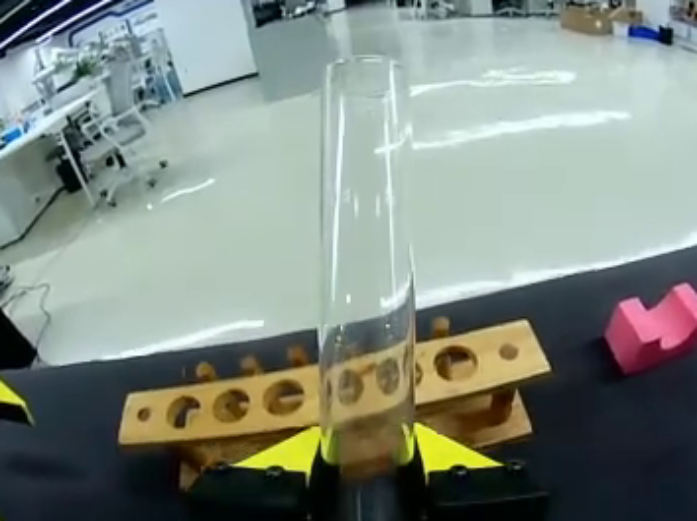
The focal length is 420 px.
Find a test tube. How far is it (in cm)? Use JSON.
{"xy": [369, 262], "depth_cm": 8.4}
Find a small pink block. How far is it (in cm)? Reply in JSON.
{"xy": [644, 337], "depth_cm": 24.6}
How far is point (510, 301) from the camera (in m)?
0.339
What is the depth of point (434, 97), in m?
2.963
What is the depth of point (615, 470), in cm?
21.6
